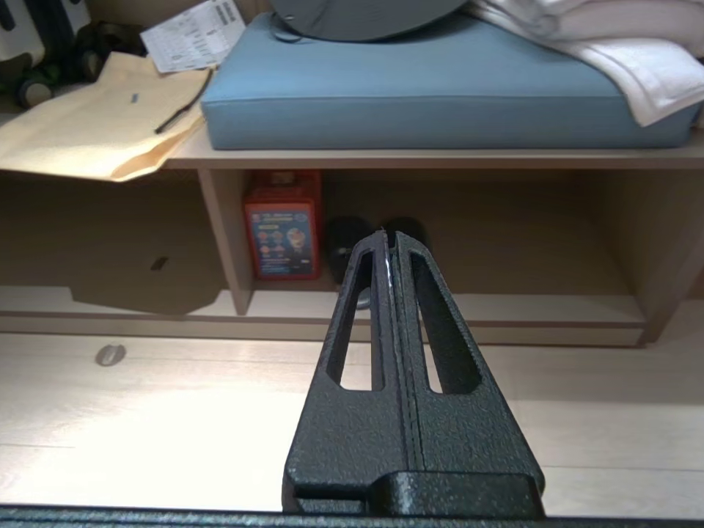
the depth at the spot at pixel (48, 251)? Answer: 1101 millimeters, roughly.
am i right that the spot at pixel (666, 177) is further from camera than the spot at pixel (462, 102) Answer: Yep
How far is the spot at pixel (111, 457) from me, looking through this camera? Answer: Depth: 805 millimeters.
